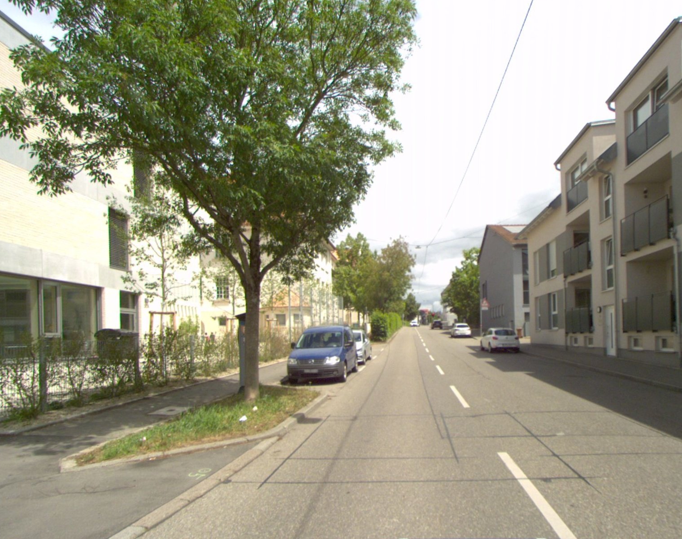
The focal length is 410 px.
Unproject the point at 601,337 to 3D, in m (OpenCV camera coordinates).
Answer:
(11.02, 2.75, 15.43)

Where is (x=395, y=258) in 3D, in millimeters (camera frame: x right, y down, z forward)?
(5408, -904, 38491)

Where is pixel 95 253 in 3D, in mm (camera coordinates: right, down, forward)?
(-9747, -470, 18857)

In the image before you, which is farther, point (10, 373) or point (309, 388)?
point (309, 388)

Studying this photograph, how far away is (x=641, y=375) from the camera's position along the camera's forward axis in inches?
415

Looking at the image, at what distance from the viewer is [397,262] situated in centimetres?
3788

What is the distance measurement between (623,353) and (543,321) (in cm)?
944

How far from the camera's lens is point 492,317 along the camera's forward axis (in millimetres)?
48241

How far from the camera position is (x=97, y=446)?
6.39 m

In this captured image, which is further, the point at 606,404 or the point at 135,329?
the point at 135,329

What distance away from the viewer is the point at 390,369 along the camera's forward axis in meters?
16.4

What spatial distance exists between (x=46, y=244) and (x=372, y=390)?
1309 centimetres

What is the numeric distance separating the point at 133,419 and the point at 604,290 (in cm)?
1680

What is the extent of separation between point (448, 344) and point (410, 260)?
37.1ft

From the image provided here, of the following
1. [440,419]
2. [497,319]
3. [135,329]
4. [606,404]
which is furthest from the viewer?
[497,319]

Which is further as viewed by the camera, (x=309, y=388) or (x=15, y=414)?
(x=309, y=388)

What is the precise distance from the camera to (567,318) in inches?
745

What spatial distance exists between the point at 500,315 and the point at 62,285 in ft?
128

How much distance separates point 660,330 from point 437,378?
23.8 ft

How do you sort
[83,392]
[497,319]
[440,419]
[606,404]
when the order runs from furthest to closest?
[497,319] → [83,392] → [606,404] → [440,419]

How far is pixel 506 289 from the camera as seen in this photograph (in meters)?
40.8

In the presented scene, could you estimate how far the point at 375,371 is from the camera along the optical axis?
15.5 m

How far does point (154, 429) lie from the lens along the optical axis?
7.33 m
